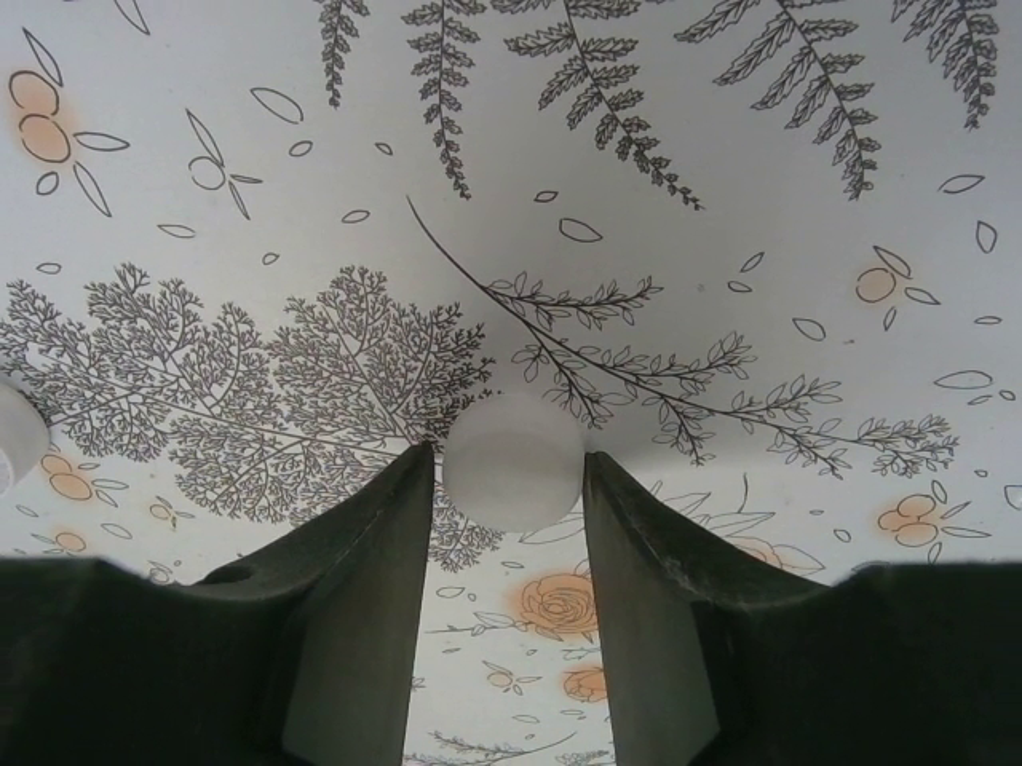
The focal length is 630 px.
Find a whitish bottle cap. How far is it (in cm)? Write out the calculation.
Location: (511, 460)
Edges: (514, 393), (514, 532)
Apparent size = 532 − 393 = 139 px
True size ≈ 3.2 cm
Distance = focal length × true size ÷ apparent size = 630 × 3.2 ÷ 139 = 14.5 cm
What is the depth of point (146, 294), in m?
0.137
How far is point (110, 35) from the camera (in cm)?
10.9
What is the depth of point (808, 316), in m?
0.126
